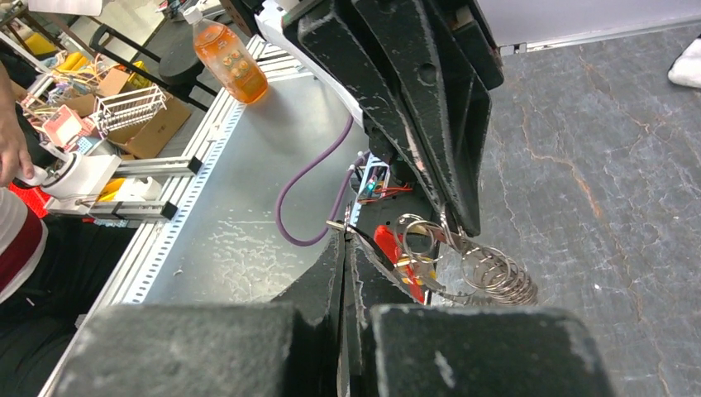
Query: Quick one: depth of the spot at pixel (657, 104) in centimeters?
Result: 42.2 cm
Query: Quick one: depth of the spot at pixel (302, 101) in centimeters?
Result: 71.2 cm
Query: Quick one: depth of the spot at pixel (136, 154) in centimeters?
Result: 237.6 cm
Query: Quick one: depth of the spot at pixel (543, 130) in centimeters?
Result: 46.6 cm
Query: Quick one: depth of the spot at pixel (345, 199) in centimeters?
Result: 53.1 cm
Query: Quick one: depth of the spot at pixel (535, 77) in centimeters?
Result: 51.7 cm
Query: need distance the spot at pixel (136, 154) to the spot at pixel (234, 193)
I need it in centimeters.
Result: 213.4 cm
